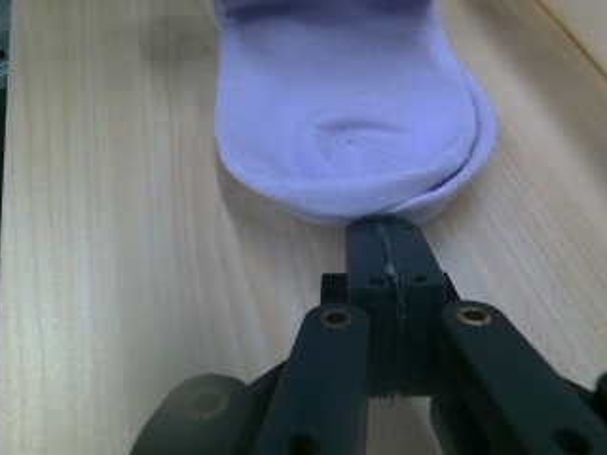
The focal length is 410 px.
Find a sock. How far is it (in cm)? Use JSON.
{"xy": [355, 124], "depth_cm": 11.1}
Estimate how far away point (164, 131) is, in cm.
14.3
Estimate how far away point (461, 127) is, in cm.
10.2
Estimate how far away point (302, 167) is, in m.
0.102
